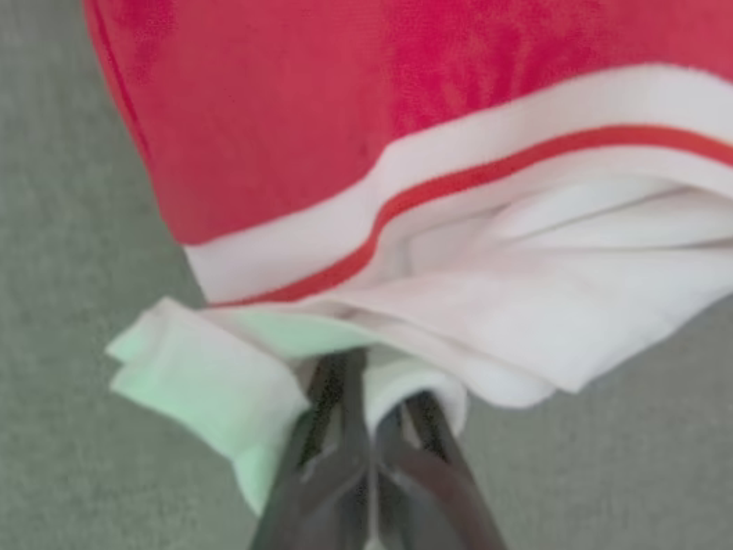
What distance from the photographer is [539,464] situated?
149mm

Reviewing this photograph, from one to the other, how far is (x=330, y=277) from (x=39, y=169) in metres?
0.05

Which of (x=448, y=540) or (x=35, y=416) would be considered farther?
(x=35, y=416)

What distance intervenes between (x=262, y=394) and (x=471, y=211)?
5.1 centimetres

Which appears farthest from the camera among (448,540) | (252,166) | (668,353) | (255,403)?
(668,353)

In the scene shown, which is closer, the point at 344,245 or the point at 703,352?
the point at 344,245

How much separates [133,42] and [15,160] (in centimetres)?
2.6

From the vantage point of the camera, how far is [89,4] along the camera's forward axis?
0.10 metres

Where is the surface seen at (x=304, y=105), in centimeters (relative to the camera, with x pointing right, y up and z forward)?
(-1.0, 2.9, 11.7)

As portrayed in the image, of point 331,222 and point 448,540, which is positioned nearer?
point 448,540

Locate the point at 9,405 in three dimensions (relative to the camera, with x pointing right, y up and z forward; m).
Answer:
(-0.061, -0.022, 0.116)

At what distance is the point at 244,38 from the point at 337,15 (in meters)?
0.02

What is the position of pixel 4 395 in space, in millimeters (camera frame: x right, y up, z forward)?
(-62, -21, 116)

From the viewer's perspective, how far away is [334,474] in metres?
0.07

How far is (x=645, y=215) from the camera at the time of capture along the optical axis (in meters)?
0.12

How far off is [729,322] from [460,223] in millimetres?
74

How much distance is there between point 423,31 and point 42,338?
85mm

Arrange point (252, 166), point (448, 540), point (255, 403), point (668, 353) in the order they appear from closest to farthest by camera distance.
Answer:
point (448, 540), point (255, 403), point (252, 166), point (668, 353)

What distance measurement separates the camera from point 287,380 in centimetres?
9.3

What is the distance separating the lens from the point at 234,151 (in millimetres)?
115

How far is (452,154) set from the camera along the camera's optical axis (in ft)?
0.40

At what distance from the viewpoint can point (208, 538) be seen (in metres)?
0.13

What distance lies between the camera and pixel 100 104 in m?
0.11
